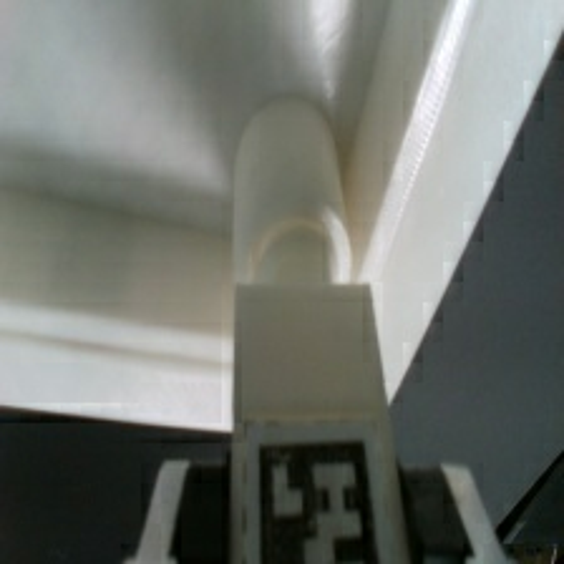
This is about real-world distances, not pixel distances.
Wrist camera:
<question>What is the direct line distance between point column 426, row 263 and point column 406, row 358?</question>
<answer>About 26 mm, straight-line.</answer>
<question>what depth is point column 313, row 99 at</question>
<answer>It's 117 mm away.</answer>
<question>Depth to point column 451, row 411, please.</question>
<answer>Its depth is about 204 mm.</answer>
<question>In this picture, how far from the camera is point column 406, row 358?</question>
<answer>Approximately 131 mm.</answer>
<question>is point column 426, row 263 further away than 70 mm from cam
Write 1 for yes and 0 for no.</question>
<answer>1</answer>
